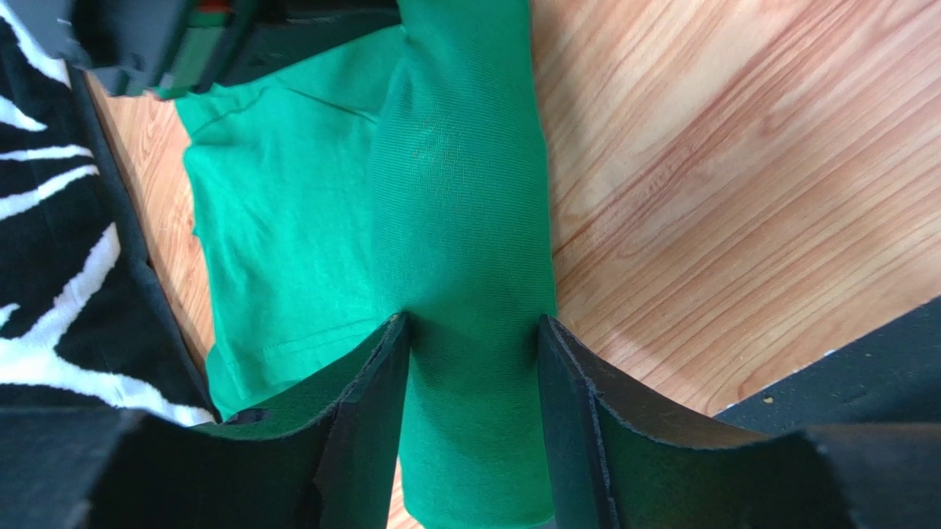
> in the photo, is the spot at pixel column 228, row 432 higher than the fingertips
nope
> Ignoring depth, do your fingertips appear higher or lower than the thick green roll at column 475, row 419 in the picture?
higher
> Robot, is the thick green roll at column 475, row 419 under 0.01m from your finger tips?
nope
